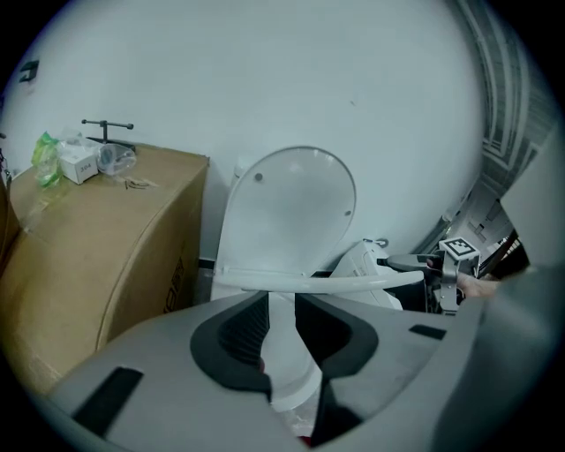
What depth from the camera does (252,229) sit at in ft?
1.053

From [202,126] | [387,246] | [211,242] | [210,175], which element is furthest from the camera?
[387,246]

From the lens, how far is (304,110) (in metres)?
0.352

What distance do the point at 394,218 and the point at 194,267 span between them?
132.6 centimetres

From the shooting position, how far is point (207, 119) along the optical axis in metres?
0.311

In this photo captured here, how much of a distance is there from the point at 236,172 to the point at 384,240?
124.0 cm

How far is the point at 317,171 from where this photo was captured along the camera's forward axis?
27.8cm

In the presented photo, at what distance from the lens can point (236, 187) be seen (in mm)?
251

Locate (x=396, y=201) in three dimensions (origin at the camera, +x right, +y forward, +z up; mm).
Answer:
(774, 729, 170)

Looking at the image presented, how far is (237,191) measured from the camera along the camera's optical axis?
10.11 inches

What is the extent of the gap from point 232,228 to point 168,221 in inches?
5.47

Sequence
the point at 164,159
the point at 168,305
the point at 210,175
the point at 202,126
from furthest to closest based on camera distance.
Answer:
the point at 210,175, the point at 202,126, the point at 164,159, the point at 168,305

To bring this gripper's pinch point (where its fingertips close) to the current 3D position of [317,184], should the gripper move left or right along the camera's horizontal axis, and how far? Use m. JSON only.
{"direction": "right", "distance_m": 0.074}

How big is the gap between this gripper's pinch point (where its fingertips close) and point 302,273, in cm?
41.0

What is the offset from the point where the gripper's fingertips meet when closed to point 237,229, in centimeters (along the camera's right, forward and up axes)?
(-11.5, 20.0, 4.6)

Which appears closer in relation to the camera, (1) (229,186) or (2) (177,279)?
(2) (177,279)

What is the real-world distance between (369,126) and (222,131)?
0.555m

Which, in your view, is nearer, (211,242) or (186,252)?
(186,252)

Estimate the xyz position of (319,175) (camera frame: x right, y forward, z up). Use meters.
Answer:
(0.084, 0.283, 0.116)

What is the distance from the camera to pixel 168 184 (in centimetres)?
22.4

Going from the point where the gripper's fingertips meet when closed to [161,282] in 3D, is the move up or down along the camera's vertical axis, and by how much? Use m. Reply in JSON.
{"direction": "down", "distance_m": 0.054}

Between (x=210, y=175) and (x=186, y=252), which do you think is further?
(x=210, y=175)

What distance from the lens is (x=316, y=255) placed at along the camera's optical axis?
1.470 feet

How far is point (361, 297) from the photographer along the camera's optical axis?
0.683 metres

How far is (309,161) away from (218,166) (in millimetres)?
330

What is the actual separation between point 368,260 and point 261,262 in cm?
68.8

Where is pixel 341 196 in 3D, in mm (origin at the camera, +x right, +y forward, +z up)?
(157, 330, 80)
